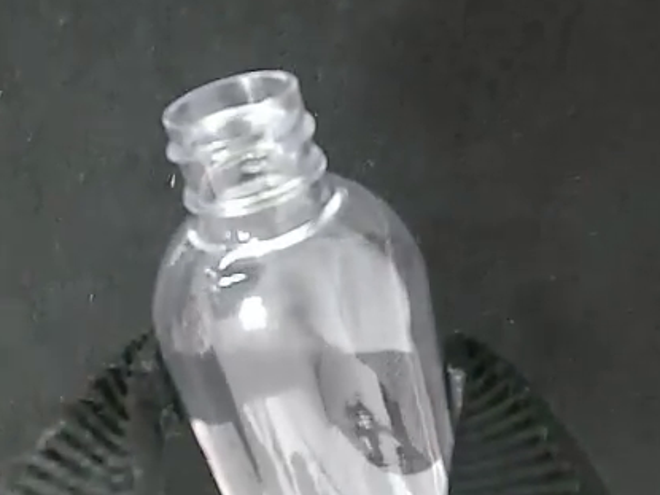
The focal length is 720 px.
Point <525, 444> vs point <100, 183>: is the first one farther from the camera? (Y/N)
N.
